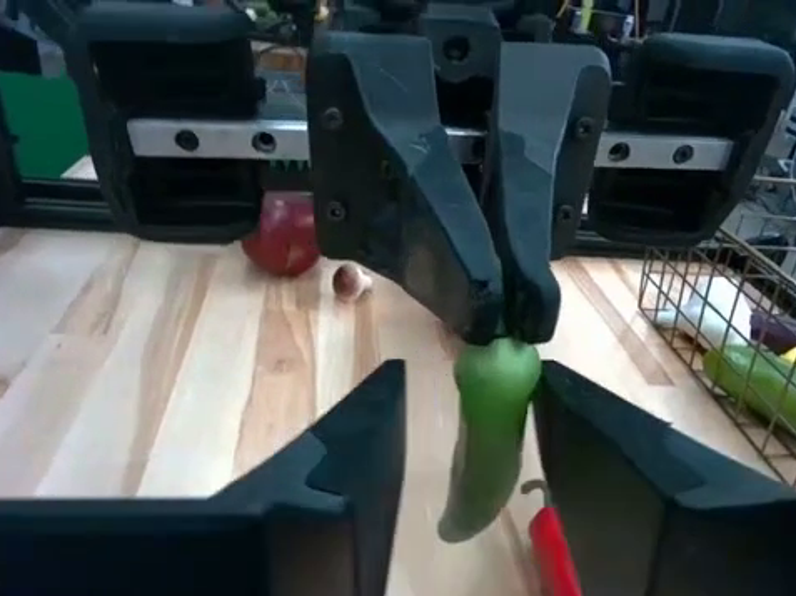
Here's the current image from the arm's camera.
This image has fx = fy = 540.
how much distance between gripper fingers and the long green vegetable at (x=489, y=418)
about 14 millimeters
